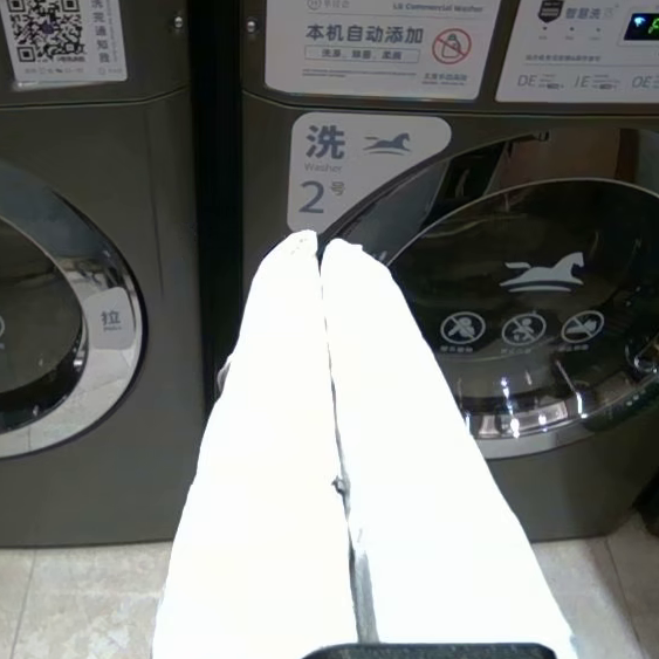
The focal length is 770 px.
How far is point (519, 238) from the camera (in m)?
0.85
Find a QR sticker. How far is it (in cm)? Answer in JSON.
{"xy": [63, 23], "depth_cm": 65.9}
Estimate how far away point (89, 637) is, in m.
1.23
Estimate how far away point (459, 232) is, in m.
0.84
